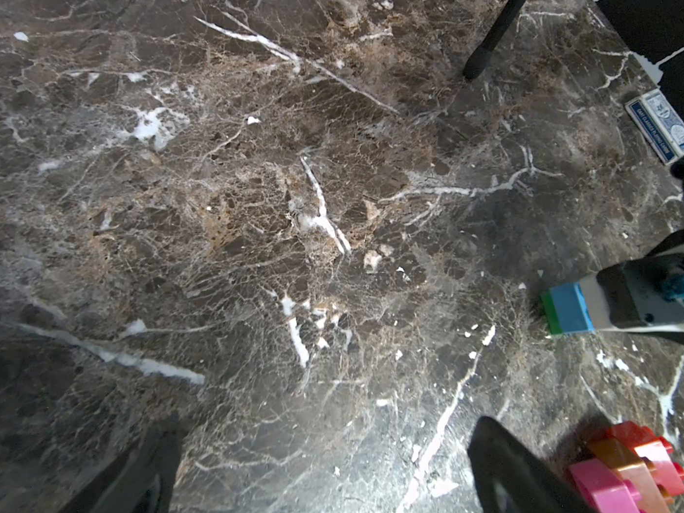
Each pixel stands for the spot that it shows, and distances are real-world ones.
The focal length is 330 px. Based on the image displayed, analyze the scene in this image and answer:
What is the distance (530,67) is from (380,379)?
1.299ft

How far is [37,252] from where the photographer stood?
0.490 feet

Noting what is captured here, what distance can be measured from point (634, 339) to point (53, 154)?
46.1 cm

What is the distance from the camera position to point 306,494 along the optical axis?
169 millimetres

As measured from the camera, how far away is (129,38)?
20.2cm

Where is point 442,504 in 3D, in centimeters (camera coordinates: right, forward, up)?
(5.7, 19.8, -13.3)

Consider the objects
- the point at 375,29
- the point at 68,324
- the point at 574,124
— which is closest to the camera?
the point at 68,324

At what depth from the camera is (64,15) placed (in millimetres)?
189

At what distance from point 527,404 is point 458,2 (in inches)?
15.65

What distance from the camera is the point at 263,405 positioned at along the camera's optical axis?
0.566 ft

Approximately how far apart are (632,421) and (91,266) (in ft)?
1.30

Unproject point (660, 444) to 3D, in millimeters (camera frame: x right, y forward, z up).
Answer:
(207, 235, -115)

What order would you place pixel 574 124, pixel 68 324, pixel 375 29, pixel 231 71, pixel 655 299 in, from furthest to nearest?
pixel 574 124 > pixel 375 29 > pixel 231 71 > pixel 655 299 > pixel 68 324

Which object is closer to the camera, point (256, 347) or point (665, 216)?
point (256, 347)

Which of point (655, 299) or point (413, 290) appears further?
point (413, 290)

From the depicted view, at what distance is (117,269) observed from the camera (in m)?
0.16

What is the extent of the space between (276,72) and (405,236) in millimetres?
151

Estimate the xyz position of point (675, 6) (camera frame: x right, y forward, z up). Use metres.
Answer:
(0.515, 0.536, 0.363)

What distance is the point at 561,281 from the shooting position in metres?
0.30

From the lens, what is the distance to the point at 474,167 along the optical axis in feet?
0.99

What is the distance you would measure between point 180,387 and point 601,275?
233 millimetres

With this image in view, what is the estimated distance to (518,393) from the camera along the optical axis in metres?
0.24

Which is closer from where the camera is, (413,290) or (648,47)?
(413,290)
